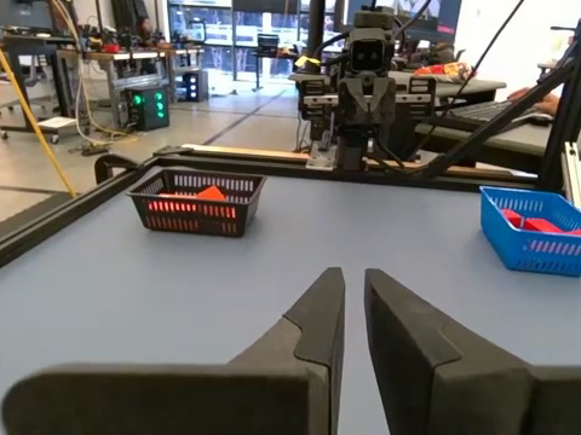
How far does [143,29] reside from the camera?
417.7 centimetres

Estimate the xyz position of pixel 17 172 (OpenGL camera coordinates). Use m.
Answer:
(-2.216, 0.369, -3.315)

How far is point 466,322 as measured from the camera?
36.0 cm

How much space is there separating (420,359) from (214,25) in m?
5.119

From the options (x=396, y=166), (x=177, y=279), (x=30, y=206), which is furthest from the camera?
(x=30, y=206)

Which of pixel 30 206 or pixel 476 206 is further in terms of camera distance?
pixel 30 206

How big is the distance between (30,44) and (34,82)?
1.920ft

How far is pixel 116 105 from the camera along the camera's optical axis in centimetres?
436.0

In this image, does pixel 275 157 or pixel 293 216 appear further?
pixel 275 157

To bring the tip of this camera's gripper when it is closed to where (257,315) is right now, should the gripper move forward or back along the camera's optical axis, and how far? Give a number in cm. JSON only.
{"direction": "forward", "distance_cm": 25.7}

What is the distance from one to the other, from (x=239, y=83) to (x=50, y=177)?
98.83 inches

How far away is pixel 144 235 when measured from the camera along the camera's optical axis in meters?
0.506

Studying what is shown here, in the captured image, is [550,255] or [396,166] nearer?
[550,255]

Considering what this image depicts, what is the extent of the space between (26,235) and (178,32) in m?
4.765

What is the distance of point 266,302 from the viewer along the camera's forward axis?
1.259 feet

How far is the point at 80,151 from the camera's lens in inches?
155.61

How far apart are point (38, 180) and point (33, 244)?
313.8 centimetres

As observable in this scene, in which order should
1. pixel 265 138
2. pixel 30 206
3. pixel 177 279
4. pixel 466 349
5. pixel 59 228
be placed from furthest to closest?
1. pixel 265 138
2. pixel 30 206
3. pixel 59 228
4. pixel 177 279
5. pixel 466 349

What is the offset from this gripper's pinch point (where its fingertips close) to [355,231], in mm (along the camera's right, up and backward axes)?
(73, 1, -427)

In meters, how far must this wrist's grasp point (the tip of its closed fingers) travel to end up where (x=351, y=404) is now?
0.203

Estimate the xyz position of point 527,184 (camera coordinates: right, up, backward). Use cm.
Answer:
(44.9, 6.3, -71.2)

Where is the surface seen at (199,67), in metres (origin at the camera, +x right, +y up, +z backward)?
(-1.083, 1.800, -4.760)

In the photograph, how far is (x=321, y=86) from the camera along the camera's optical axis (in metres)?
0.558

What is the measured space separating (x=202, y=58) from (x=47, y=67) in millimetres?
1643

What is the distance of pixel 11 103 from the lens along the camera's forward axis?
4735 millimetres

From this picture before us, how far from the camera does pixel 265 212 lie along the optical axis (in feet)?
1.930

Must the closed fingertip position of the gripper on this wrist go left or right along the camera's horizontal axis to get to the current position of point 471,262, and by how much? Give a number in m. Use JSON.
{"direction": "right", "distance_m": 0.205}
